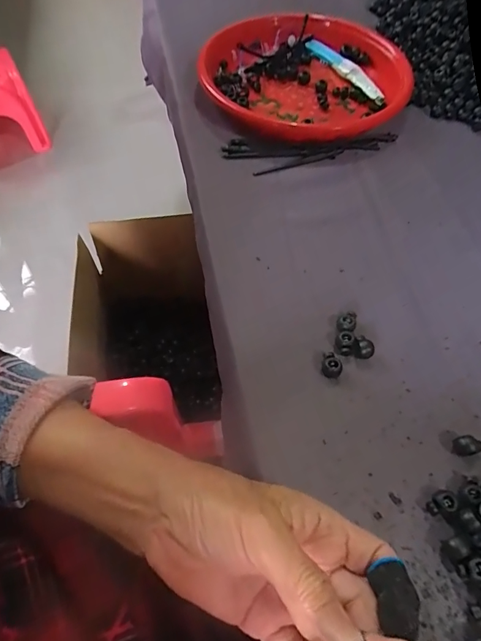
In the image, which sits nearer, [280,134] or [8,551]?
[8,551]

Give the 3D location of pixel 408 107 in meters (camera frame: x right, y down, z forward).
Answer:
(0.213, -0.270, 0.544)

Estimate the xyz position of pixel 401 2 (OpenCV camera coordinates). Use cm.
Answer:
(25.9, -51.3, 69.0)

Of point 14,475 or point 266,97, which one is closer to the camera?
point 14,475

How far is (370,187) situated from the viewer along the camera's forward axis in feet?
1.53

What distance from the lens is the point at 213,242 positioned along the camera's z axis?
0.42 metres

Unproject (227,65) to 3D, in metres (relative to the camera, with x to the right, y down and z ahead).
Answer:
(-0.018, -0.348, 0.584)

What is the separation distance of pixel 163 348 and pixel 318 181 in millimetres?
474

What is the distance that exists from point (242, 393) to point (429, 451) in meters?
0.15

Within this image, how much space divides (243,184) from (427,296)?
0.717ft

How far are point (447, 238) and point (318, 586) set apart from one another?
1.195 ft

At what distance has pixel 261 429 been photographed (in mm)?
335

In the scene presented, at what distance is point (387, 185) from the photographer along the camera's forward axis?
1.547 ft

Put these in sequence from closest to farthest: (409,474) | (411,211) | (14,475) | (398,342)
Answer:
(14,475) → (409,474) → (398,342) → (411,211)

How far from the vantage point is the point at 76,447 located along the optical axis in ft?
0.81

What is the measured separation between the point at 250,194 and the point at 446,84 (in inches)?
12.73

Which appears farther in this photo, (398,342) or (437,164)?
(437,164)

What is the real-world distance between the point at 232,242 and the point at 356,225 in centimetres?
12.8

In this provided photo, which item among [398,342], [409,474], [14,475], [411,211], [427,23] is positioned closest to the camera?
[14,475]

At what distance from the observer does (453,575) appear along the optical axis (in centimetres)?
27.0

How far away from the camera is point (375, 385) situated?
1.103 feet

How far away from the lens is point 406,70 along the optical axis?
1.694 ft

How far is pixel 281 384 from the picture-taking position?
13.67 inches
